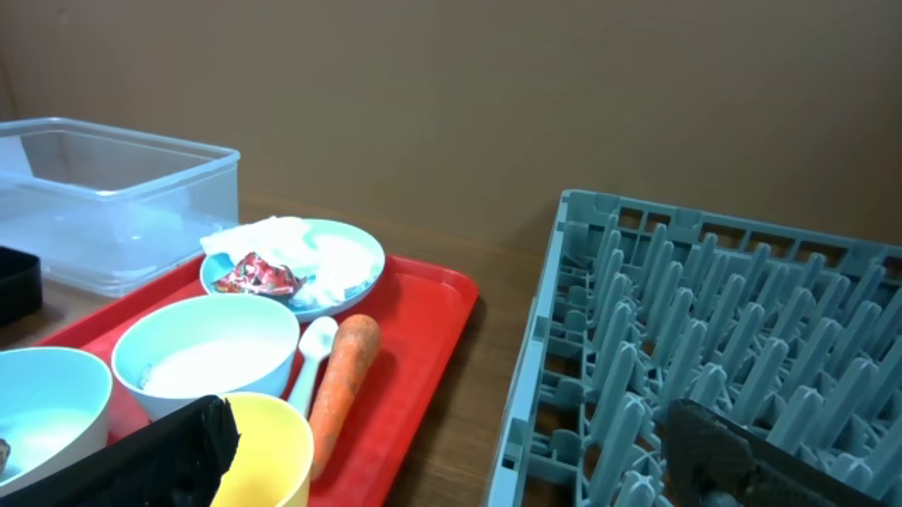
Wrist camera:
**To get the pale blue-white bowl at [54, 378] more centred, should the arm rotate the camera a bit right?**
No

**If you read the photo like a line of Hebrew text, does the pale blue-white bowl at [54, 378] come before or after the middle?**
After

